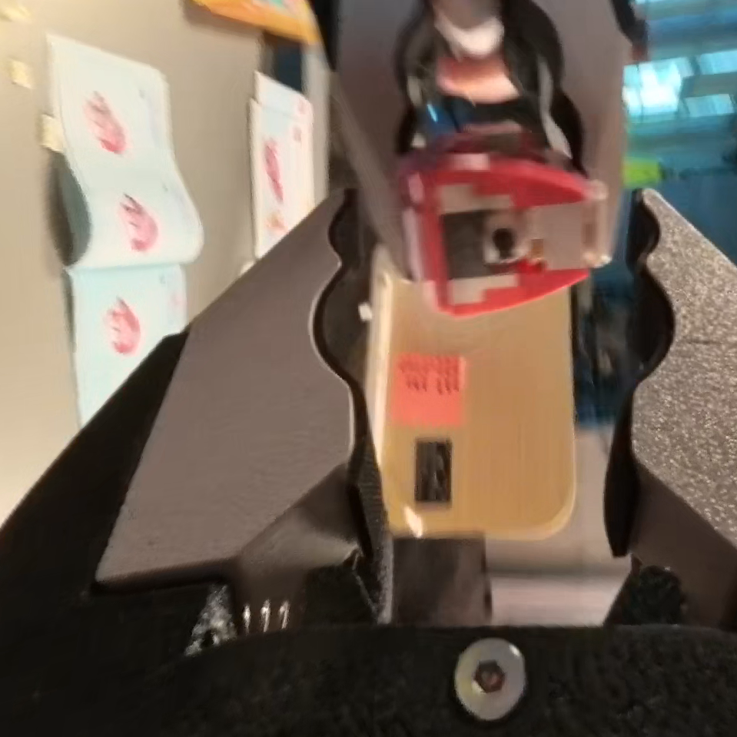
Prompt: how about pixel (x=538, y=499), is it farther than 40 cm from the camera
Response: yes

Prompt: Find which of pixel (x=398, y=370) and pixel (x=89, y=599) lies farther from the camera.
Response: pixel (x=398, y=370)

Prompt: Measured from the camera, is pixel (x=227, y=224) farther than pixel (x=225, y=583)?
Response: yes

